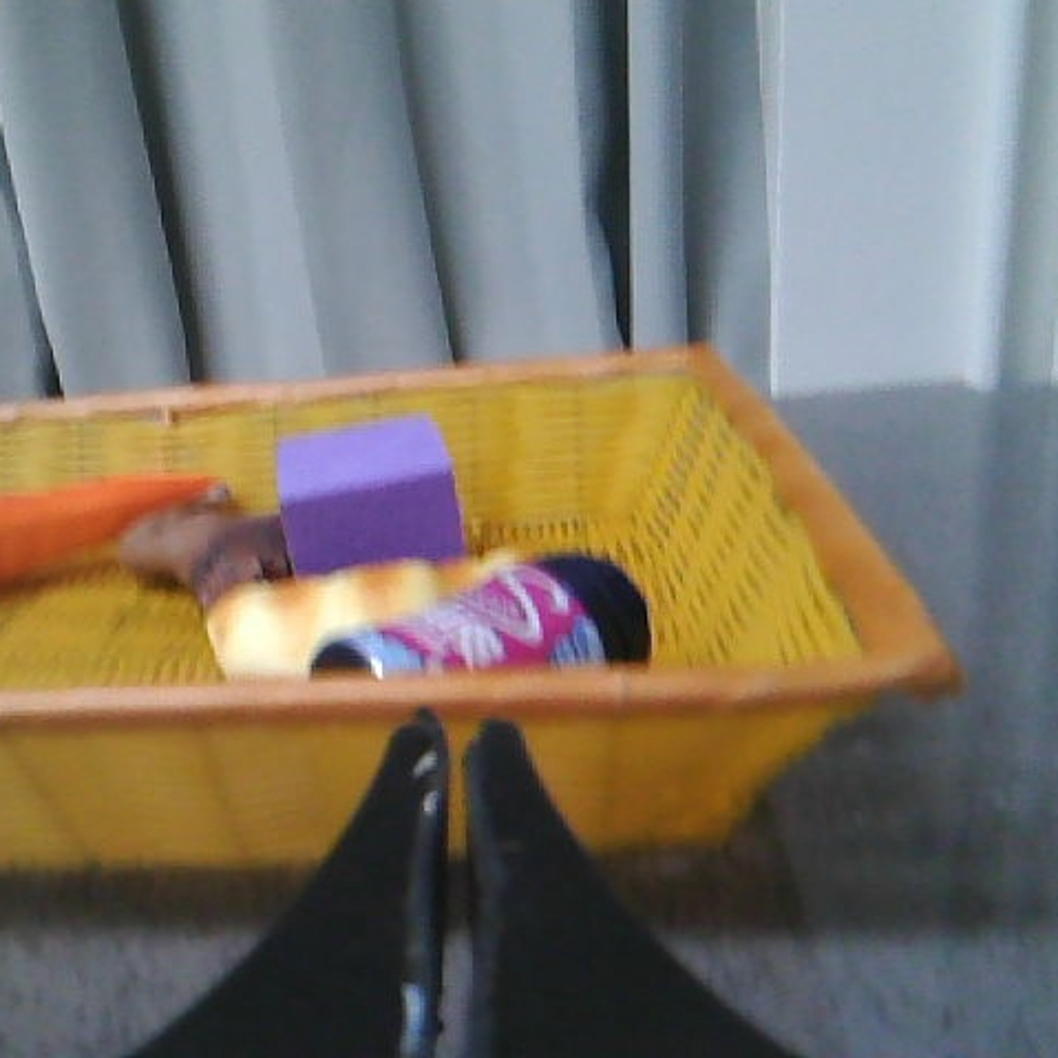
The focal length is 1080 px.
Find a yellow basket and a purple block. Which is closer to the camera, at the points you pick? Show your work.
Yellow basket: at (51, 725), depth ~ 20.9 cm
Purple block: at (365, 489), depth ~ 35.0 cm
Depths: 20.9 < 35.0
Closer: yellow basket
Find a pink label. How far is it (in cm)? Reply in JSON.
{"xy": [509, 621], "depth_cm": 26.4}
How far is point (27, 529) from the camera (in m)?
0.42
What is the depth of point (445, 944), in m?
0.09
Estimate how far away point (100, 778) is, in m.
0.23
